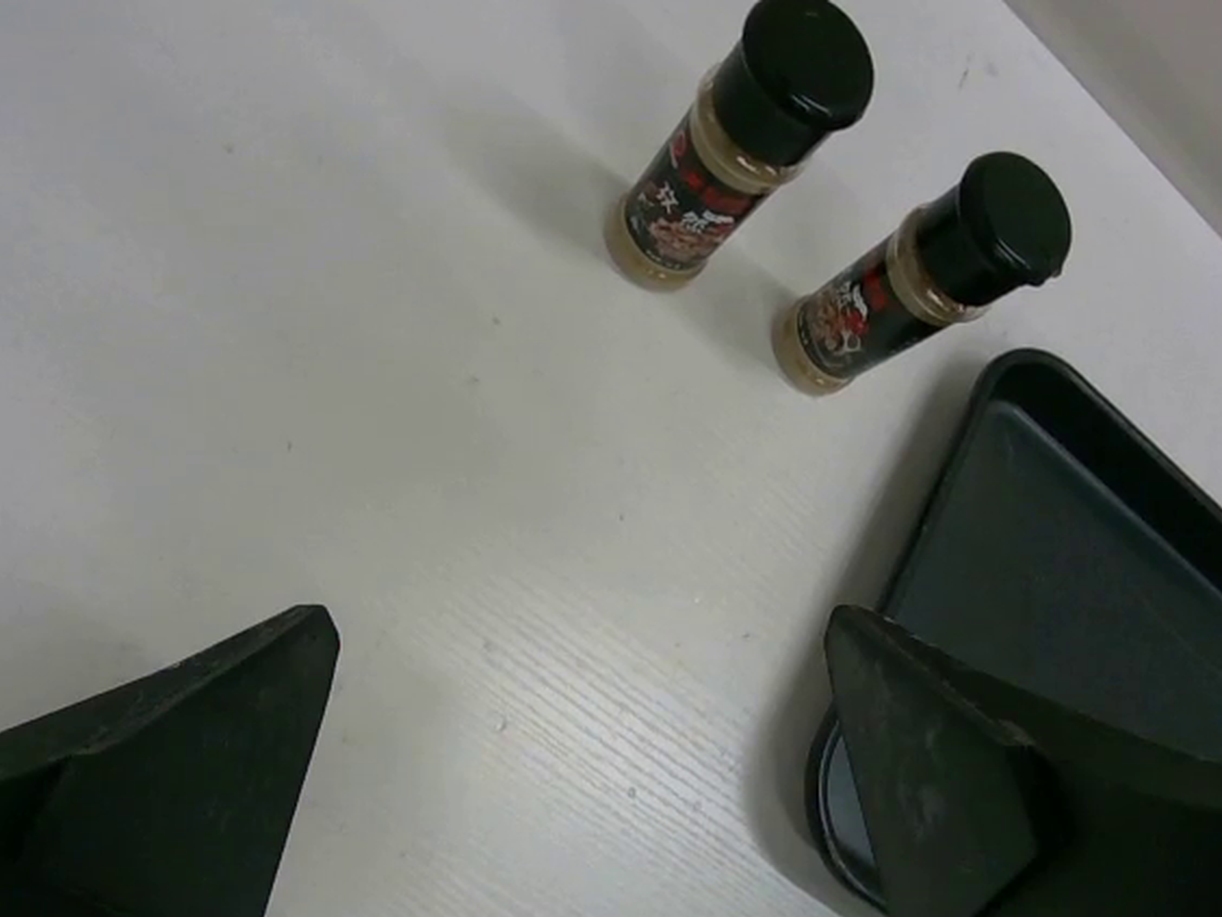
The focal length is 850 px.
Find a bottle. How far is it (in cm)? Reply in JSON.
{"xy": [796, 81], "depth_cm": 22.1}
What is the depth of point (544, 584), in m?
0.277
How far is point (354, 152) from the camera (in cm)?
28.2
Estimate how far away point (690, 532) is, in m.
0.301
